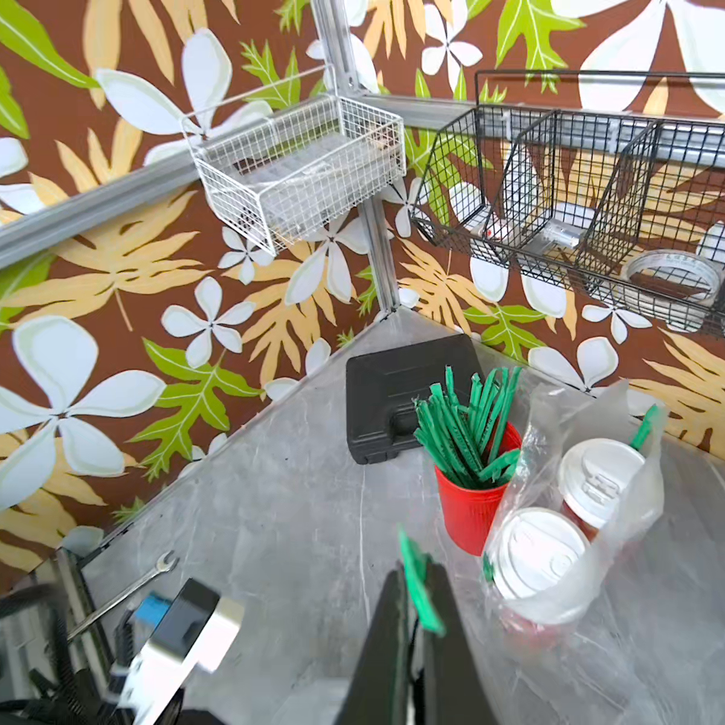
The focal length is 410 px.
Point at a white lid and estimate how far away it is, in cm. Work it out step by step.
Pixel: (541, 545)
Edges: (498, 588), (564, 516)
Size in the image = sqrt((564 - 498)**2 + (588 - 516)**2) = 98 px
Real size ~ 8.4 cm
Depth = focal length * real size / size in the image = 410 * 8.4 / 98 = 35.1 cm
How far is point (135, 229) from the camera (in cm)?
55.0
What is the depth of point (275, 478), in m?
0.67
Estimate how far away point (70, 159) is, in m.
0.47
